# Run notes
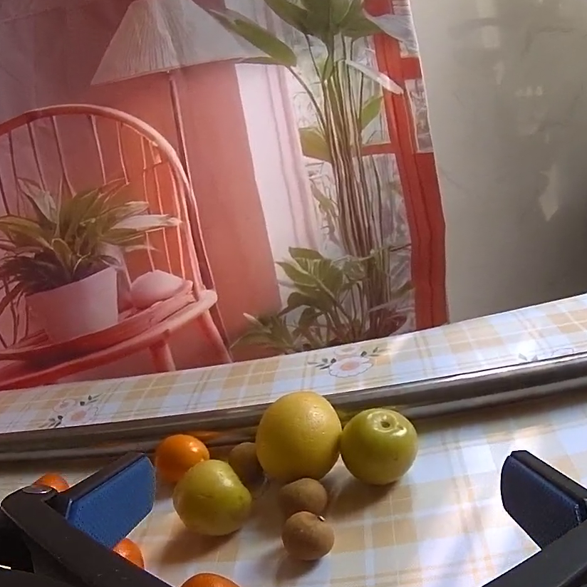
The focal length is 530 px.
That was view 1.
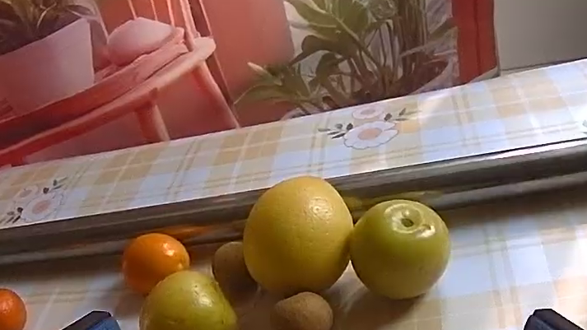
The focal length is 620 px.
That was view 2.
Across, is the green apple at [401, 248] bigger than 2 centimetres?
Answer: Yes
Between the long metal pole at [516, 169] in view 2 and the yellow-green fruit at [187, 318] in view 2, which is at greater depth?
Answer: long metal pole
